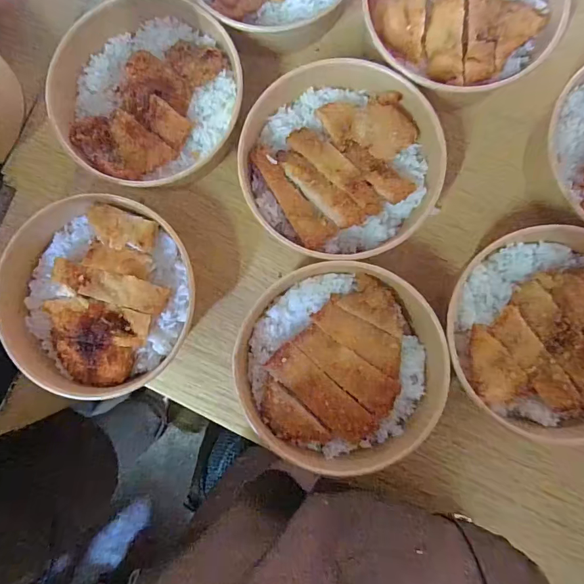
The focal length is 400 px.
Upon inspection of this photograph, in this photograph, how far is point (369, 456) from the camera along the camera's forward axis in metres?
0.287

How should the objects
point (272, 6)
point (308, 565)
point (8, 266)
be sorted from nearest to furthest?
point (308, 565) < point (8, 266) < point (272, 6)

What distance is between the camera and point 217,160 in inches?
12.61

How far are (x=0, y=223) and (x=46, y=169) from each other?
61 mm

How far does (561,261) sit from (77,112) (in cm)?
38.8

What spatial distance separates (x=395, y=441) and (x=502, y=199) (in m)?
0.208

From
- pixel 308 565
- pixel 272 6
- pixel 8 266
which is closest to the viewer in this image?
pixel 308 565

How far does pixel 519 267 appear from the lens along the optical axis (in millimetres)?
308

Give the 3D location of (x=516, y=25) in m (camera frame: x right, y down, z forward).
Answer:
(0.163, -0.196, 0.293)

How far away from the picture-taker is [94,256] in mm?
288

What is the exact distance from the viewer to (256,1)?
11.79 inches

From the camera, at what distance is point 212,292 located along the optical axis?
1.063 ft

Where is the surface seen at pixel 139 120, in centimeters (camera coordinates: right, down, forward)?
(-11.8, -13.2, 29.0)

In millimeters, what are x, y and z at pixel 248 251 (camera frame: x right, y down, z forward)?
(-37, -34, 323)

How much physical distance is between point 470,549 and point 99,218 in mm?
309

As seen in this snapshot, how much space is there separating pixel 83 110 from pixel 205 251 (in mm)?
148

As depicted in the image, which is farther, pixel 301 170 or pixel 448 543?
pixel 301 170

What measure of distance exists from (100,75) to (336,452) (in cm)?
34.6

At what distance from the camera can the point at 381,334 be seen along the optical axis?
11.45 inches

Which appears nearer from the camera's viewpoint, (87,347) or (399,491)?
(87,347)

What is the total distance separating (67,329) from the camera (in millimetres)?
286

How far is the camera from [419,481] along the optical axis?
322 millimetres
